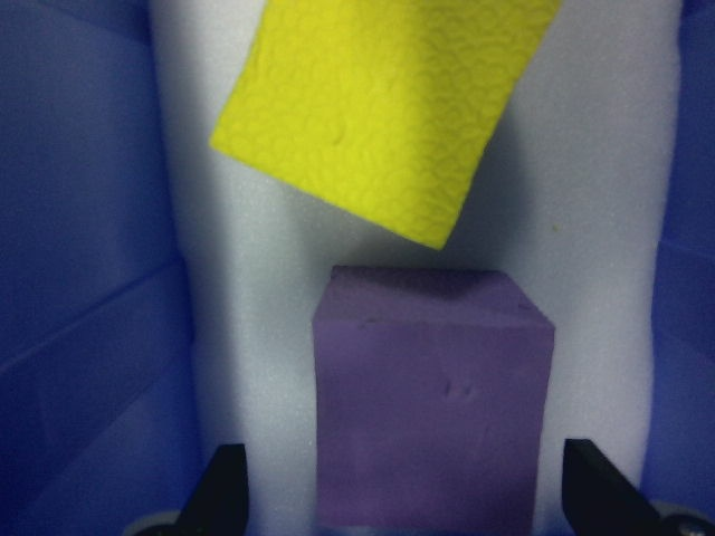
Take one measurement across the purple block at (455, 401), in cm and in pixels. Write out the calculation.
Actual span: about 5.6 cm
Edge pixels: (318, 396), (543, 405)
Apparent span = sqrt((543 - 318)^2 + (405 - 396)^2) = 225 px
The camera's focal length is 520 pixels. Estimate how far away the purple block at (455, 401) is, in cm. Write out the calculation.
Depth = focal length * actual span / apparent span = 520 * 5.6 / 225 = 12.9 cm
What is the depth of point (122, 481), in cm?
14.7
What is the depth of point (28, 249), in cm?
11.4
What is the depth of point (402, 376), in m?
0.13
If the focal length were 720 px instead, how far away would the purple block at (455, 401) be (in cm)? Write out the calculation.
Depth = focal length * actual span / apparent span = 720 * 5.6 / 225 = 17.9 cm
